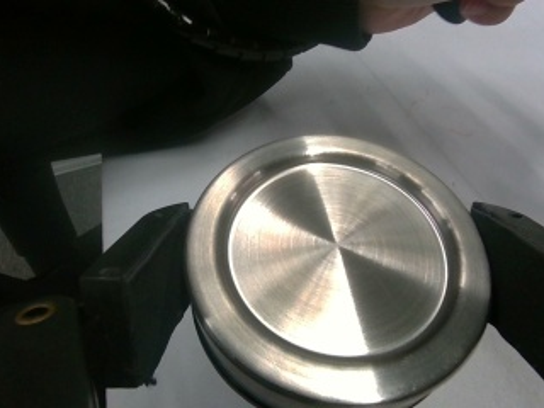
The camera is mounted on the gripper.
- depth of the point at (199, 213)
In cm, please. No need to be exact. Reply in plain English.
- Roughly 8 cm from the viewpoint.
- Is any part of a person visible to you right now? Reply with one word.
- Yes
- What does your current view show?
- I see a round brushed-metal object between my dark gripper fingers above a pale surface, with part of a person's hand at the top edge.
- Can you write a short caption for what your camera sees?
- A round, shiny metal object sits between two dark gripper jaws.
